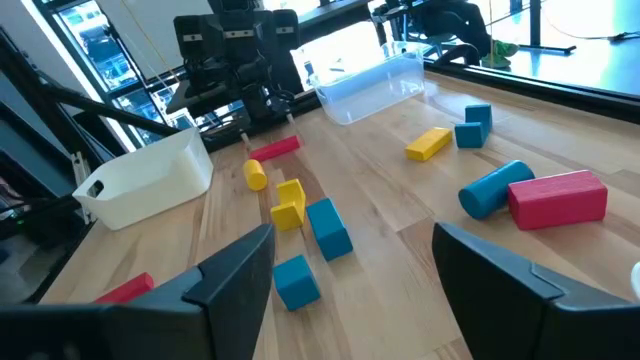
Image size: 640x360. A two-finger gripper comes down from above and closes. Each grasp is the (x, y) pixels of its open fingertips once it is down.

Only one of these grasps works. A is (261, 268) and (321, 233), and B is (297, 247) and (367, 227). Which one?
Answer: B

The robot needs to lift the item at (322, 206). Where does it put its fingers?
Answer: [[307, 243], [352, 224]]

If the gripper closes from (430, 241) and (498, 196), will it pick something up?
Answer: No

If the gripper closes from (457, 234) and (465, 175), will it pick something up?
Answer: No

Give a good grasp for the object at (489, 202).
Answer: [[508, 232], [614, 196]]

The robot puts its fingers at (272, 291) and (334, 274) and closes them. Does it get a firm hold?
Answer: Yes

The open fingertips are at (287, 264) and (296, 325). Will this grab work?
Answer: Yes

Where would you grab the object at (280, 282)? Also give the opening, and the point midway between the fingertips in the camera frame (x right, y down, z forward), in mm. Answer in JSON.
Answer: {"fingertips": [[271, 305], [325, 271]], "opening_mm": 56, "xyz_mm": [-25, 97, 293]}

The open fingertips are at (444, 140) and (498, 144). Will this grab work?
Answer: Yes

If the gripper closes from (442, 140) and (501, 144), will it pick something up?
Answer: Yes

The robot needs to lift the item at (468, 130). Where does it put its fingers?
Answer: [[438, 148], [506, 133]]

